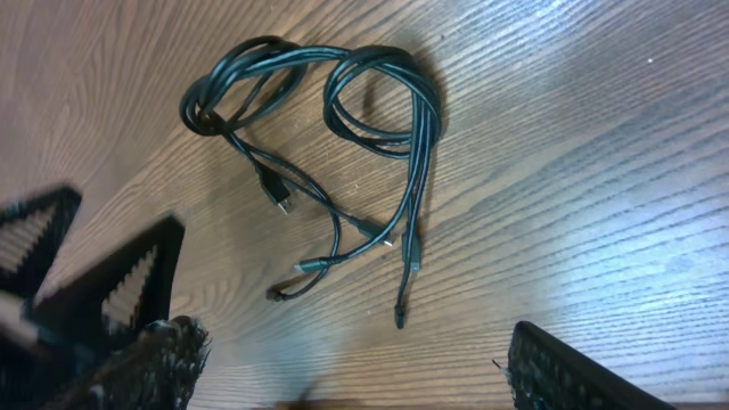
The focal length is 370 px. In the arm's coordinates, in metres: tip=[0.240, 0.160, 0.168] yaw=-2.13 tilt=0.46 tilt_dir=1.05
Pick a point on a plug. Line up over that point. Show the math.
Plug: pixel (275, 188)
Spot straight below the gripper: (485, 150)
Offset right in the image ≈ -0.172 m
Offset up in the image ≈ -0.058 m
Image right, in the arm's axes = (cos(yaw), sin(yaw)) = (cos(-2.13), sin(-2.13)) = (-0.531, -0.848)
Image up, in the arm's axes = (-sin(yaw), cos(yaw)) = (0.848, -0.531)
Move = offset right × image right + offset up × image up = -0.172 × (-0.531, -0.848) + (-0.058) × (0.848, -0.531) = (0.042, 0.177) m
Target = tip + move = (0.240, 0.160) + (0.042, 0.177) = (0.282, 0.337) m
Length of the move = √(0.042² + 0.177²) = 0.182 m
Lined up before the move (within 0.02 m)? 0.182 ≥ 0.02, so no
